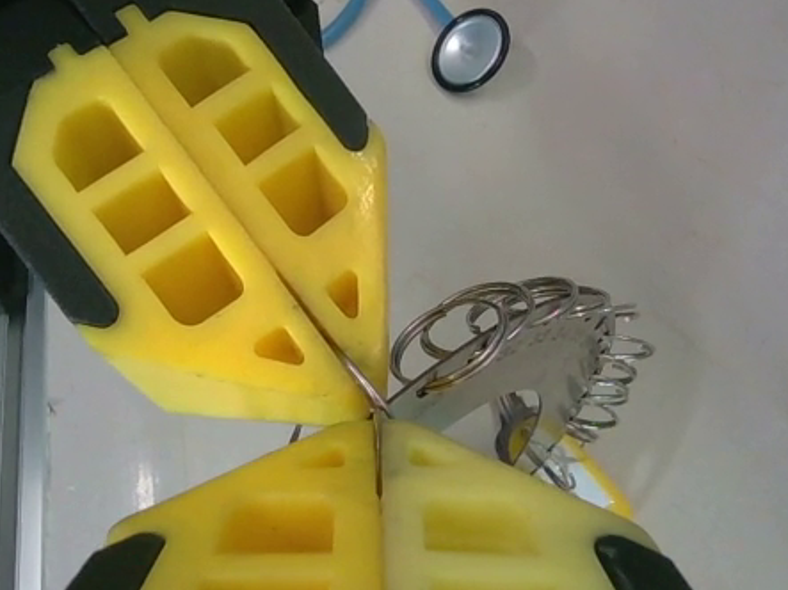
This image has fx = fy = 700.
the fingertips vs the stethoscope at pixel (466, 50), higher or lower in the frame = lower
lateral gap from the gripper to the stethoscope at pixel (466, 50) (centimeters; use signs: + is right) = 4.5
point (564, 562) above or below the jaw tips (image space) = below
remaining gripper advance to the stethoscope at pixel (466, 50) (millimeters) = 288
